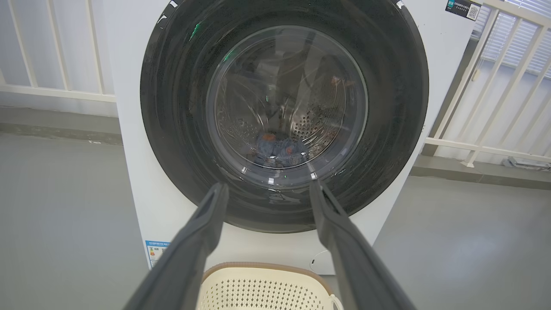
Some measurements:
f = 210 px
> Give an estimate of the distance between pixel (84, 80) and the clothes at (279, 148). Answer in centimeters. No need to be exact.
That's roughly 99 centimeters.
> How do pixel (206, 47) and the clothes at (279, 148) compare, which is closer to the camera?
Pixel (206, 47) is in front.
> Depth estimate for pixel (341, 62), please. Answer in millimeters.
Approximately 341 millimeters.
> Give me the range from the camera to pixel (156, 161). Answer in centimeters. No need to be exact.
I'd say 39 centimeters.
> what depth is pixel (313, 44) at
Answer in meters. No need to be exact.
0.33 meters.
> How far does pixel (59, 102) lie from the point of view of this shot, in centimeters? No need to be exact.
Approximately 95 centimeters.
